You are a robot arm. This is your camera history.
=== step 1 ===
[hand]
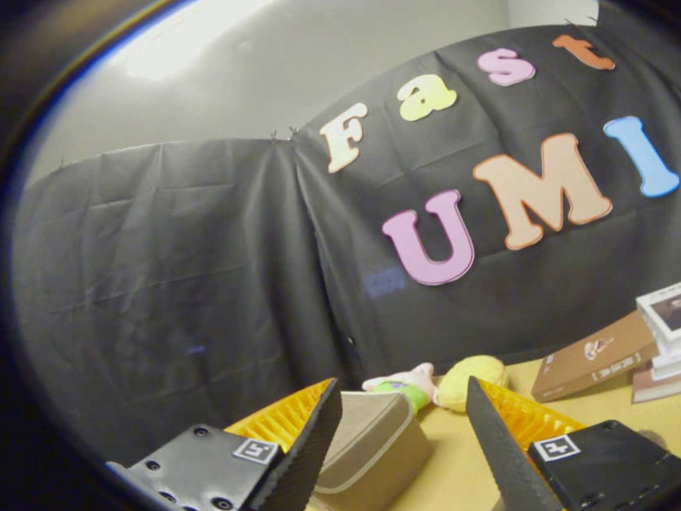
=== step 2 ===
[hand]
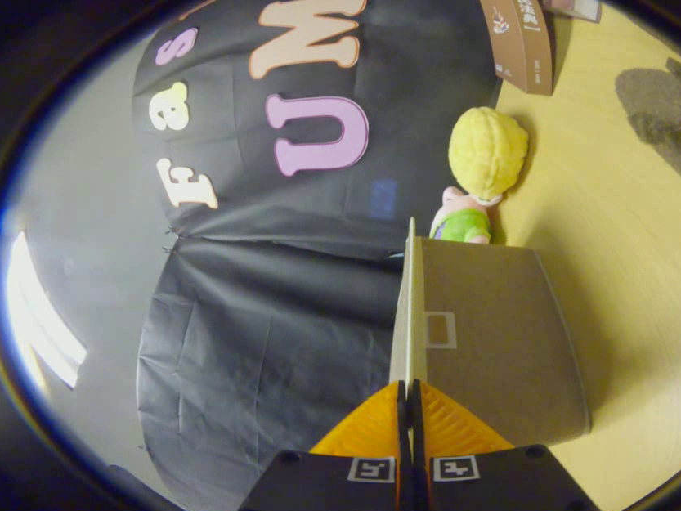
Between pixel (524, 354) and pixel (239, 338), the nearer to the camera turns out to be pixel (524, 354).
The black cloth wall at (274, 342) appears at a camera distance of 0.87 m.
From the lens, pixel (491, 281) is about 0.24 m away.
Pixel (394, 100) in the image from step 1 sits 0.96 m from the camera.
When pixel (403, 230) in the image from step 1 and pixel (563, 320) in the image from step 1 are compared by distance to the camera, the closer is pixel (563, 320) in the image from step 1.
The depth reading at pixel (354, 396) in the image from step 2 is 0.71 m.
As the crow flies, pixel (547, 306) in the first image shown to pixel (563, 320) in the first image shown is 0.07 m.
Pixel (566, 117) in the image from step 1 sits 0.50 m from the camera.
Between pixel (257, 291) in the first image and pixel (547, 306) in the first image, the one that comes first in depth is pixel (547, 306) in the first image.
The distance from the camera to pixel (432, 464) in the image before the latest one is 0.32 m.
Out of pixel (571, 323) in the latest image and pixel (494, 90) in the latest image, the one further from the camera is pixel (494, 90) in the latest image.
